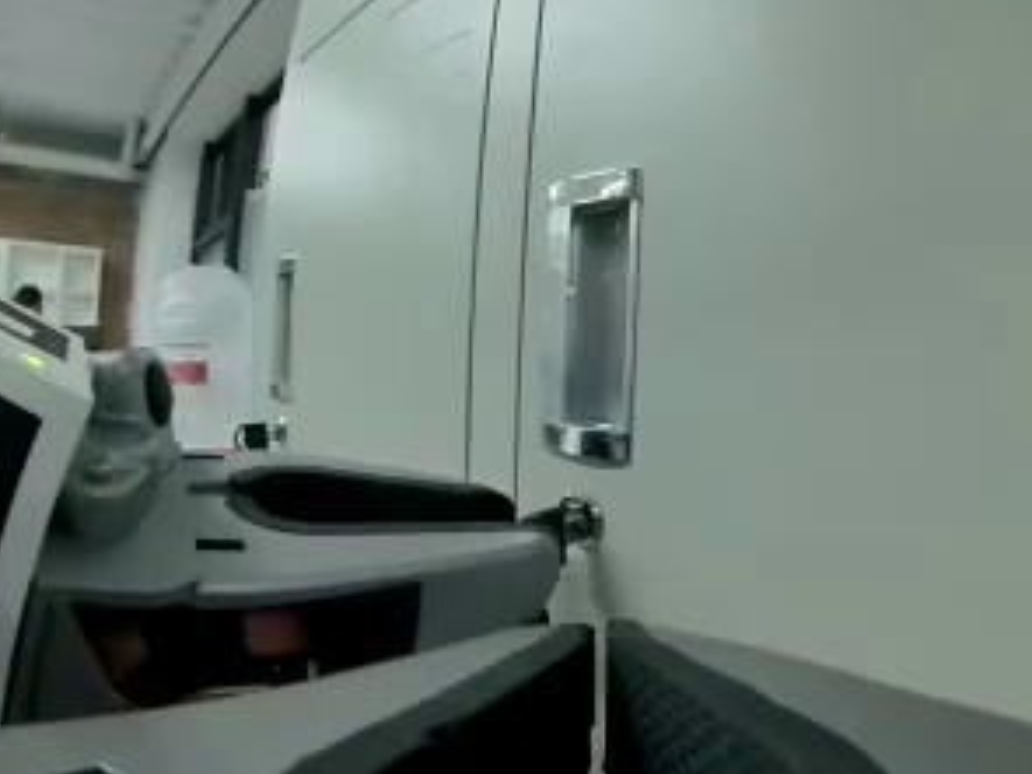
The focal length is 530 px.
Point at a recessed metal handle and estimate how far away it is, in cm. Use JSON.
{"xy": [592, 211], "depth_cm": 19.6}
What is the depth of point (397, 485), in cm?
16.8
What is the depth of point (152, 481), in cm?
10.4
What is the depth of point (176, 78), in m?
2.575
